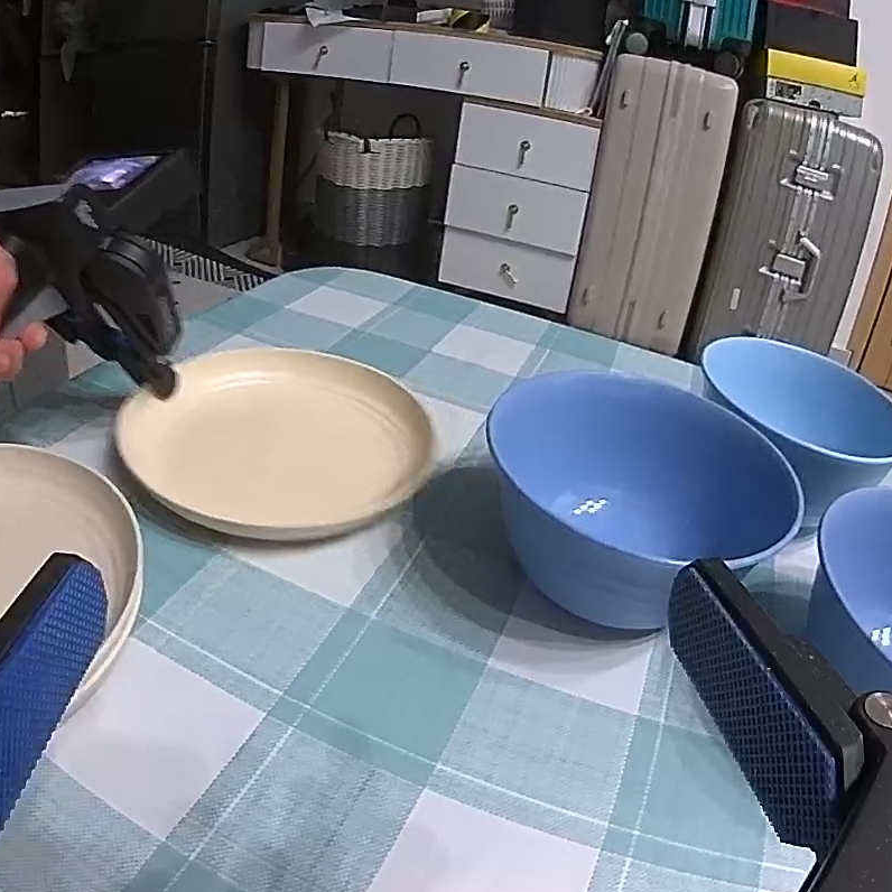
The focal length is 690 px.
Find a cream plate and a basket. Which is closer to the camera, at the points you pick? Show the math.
Cream plate: at (265, 444), depth ≈ 43.3 cm
Basket: at (370, 180), depth ≈ 175.0 cm
Depths: 43.3 < 175.0
Closer to the camera: cream plate
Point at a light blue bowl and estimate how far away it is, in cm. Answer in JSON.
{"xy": [625, 479], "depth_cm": 38.7}
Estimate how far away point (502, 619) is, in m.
0.328
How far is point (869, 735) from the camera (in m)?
0.061
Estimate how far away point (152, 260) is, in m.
0.337
